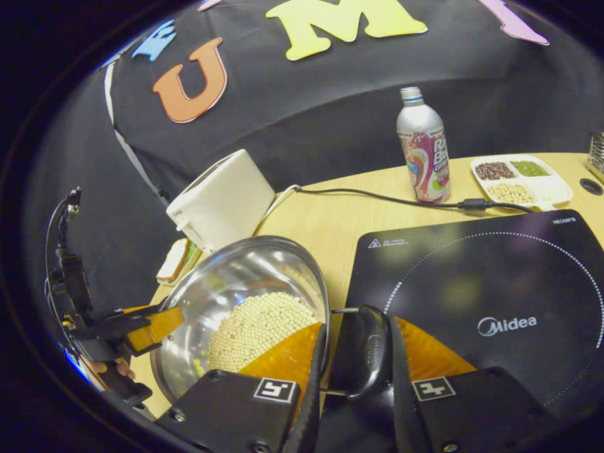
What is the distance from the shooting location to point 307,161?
2.035 ft

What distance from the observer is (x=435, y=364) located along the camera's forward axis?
0.225 ft

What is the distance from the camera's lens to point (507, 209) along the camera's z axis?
0.677ft

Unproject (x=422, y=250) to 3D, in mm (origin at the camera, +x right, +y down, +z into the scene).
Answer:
(115, 26, 192)

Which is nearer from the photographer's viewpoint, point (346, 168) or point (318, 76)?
point (318, 76)

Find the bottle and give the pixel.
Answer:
(424, 146)

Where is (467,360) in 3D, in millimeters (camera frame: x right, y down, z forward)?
(108, 107, 95)

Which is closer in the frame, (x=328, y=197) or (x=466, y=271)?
(x=466, y=271)

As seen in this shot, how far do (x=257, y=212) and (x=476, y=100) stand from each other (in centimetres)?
60.7

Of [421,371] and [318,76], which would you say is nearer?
[421,371]

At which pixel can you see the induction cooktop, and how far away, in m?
[502,288], 0.117 m

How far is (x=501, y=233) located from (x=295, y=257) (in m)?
0.214

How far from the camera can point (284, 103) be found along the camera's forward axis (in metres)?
0.513

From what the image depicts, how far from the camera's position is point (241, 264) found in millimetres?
287

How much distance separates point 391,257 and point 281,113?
0.527 metres

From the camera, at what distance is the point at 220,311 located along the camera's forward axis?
28.1cm

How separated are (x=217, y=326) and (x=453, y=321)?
28.3 centimetres

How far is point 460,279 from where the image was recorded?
14.8 cm

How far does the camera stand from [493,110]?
31.5cm

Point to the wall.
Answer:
(323, 116)
